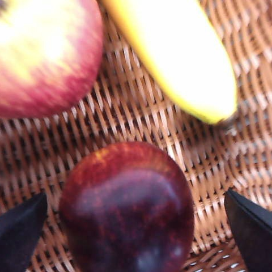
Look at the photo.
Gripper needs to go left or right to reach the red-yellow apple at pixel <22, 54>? Relative to my fingers, the red-yellow apple at pixel <22, 54> is on my left.
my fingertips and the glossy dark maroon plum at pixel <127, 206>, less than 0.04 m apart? yes
